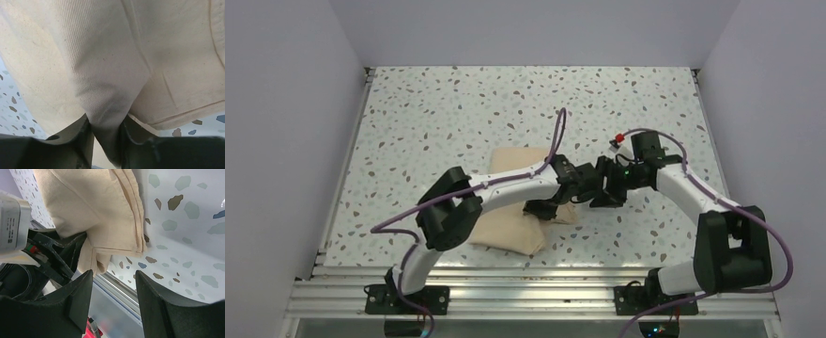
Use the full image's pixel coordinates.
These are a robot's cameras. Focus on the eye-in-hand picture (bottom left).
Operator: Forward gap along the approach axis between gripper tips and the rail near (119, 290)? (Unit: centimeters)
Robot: 7.8 cm ahead.
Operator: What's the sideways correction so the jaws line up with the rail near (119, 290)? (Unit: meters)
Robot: Should be 0.013 m right.
